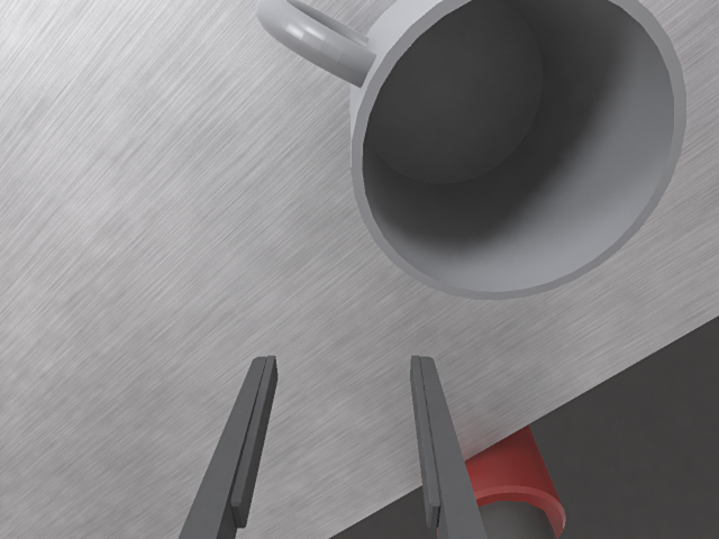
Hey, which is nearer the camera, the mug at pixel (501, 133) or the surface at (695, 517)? The mug at pixel (501, 133)
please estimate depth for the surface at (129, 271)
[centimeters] About 26.0cm
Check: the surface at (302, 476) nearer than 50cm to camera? Yes
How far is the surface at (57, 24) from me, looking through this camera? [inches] About 8.0in
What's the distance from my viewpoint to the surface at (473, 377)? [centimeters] About 30.1cm
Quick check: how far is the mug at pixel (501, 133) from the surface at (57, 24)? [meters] About 0.194m
